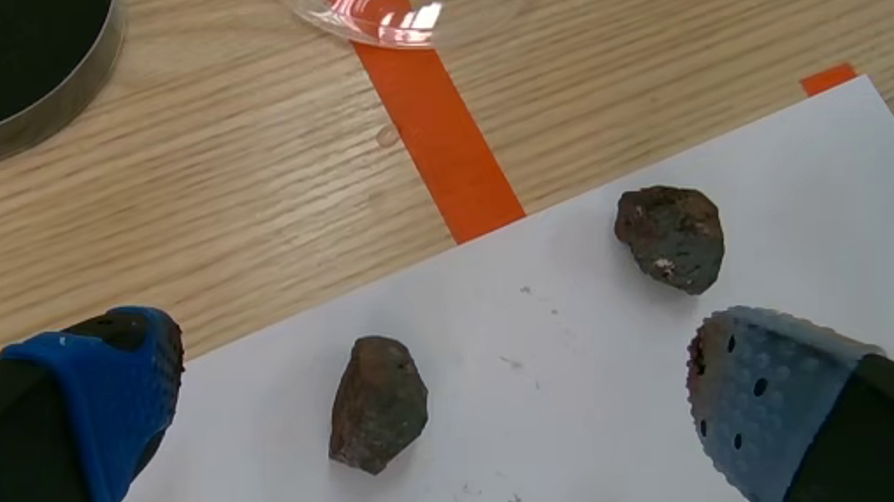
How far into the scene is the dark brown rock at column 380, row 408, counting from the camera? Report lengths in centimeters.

13.2

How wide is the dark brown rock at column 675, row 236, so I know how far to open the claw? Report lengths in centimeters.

2.5

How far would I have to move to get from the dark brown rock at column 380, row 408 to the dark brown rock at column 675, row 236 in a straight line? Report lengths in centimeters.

8.0

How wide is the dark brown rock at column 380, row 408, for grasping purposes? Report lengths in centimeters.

1.9

